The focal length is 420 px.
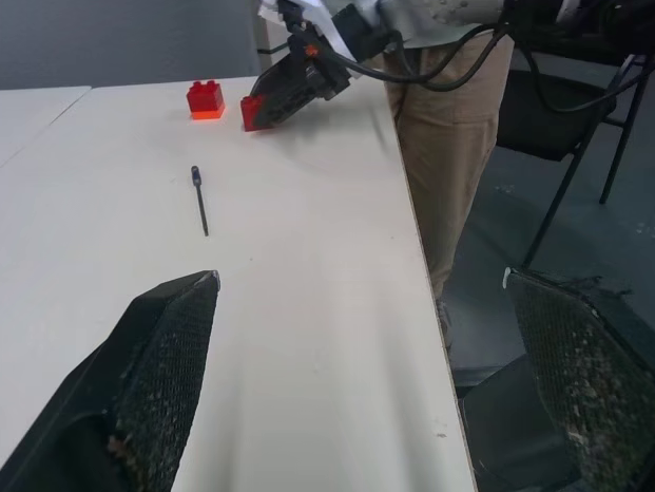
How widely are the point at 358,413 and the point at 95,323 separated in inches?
6.49

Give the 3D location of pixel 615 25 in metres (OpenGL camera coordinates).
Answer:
(0.206, 0.158, -0.292)

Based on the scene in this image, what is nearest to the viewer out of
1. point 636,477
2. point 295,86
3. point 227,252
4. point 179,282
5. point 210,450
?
point 636,477

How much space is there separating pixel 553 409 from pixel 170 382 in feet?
0.242

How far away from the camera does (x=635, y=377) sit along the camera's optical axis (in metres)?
0.061

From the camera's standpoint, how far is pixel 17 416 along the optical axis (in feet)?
0.682

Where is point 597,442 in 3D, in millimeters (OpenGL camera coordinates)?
(46, -34, -70)

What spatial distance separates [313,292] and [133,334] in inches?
7.56

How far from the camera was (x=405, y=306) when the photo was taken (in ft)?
0.811

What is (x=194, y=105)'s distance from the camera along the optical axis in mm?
451

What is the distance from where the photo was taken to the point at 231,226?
307mm

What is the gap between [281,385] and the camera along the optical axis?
0.694ft

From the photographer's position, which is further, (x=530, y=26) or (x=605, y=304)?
(x=530, y=26)

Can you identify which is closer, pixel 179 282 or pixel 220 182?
pixel 179 282

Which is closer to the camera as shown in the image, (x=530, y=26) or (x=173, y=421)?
(x=173, y=421)

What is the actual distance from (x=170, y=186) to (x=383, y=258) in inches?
7.73

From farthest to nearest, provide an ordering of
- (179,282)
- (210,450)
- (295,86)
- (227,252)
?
1. (295,86)
2. (227,252)
3. (210,450)
4. (179,282)

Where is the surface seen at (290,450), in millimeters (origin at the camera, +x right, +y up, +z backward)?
(-17, -93, -188)

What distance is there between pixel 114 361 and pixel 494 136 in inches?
31.03

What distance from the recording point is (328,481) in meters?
0.178

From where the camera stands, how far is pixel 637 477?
0.204 feet

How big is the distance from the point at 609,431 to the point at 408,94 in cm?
69.6

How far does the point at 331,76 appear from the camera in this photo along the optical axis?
1.178 feet
